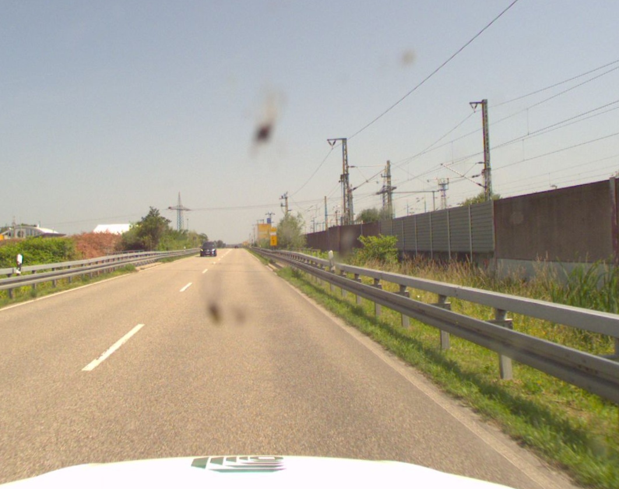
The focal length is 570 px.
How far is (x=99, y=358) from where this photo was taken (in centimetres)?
739

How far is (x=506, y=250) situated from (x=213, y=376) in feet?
57.9

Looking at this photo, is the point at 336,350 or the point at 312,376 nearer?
the point at 312,376

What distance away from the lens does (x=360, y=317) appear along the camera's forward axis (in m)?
11.0

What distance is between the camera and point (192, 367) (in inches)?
276

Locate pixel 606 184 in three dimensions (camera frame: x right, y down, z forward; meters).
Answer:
(7.73, -1.59, 16.40)

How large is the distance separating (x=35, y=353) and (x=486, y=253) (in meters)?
19.6

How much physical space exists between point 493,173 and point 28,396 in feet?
166

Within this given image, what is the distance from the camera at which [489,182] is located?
5212 cm

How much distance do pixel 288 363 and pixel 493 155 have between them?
48.3 meters

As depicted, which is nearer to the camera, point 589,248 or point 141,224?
point 589,248

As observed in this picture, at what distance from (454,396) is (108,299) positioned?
1226 centimetres

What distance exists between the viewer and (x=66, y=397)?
5420mm

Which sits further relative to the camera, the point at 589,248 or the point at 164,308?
the point at 589,248

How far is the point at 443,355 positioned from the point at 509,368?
44.1 inches

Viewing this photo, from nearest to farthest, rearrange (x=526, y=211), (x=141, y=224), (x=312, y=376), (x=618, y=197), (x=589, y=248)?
(x=312, y=376) < (x=618, y=197) < (x=589, y=248) < (x=526, y=211) < (x=141, y=224)

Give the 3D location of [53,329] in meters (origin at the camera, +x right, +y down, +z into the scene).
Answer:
(-4.76, 1.55, 9.88)

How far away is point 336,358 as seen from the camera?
7646 mm

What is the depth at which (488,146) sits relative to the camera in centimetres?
5209

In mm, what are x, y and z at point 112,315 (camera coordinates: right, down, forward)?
(-4439, 1569, 12097)

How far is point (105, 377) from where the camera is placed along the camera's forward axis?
6.32m

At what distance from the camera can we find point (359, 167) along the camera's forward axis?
50.8m

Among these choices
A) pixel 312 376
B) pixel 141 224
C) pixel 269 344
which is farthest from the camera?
pixel 141 224
